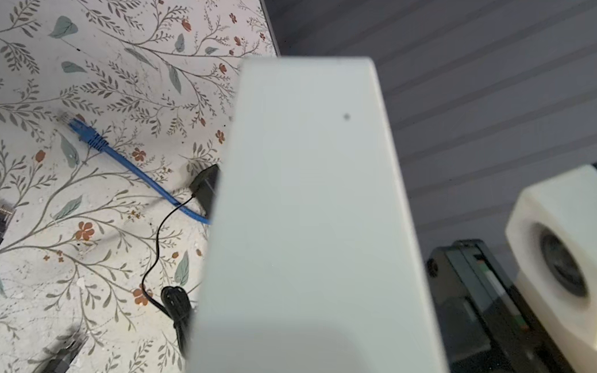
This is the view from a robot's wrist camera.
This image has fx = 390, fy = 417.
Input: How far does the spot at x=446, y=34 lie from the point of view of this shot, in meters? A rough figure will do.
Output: 0.61 meters from the camera.
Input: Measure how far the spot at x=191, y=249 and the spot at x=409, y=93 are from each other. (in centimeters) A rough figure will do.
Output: Straight line: 44 centimeters.
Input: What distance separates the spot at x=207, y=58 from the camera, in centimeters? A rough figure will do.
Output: The spot at x=207, y=58 sits about 52 centimeters away.
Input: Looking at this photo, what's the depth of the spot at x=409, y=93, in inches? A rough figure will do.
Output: Roughly 26 inches from the viewpoint.
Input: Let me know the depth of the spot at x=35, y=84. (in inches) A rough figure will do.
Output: Approximately 13 inches.
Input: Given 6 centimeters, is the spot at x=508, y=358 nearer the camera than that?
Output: no
